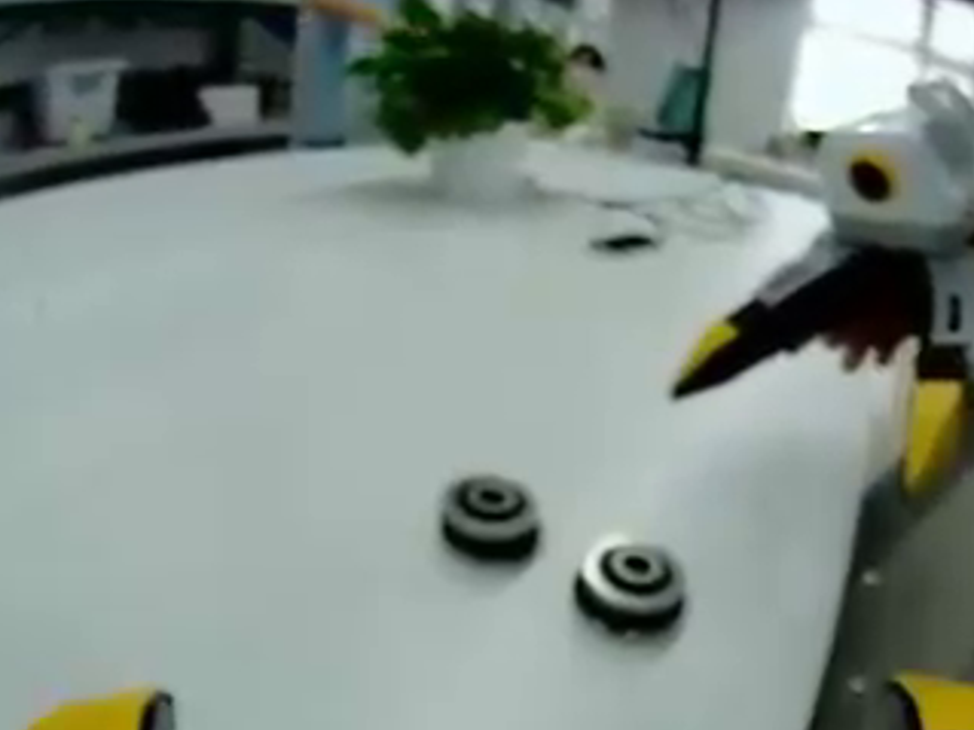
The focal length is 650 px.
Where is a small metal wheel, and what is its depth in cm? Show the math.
Pixel: (487, 511)
Edges: (441, 519), (538, 519)
Size in the image = 538 - 441 = 97 px
True size ≈ 4.0 cm
Depth = focal length · true size / size in the image = 650 · 4.0 / 97 = 26.8 cm
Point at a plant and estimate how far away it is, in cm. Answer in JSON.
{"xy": [453, 77], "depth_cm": 81.8}
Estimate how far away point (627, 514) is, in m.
0.306
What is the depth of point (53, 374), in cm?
34.4
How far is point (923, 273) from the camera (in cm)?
28.1
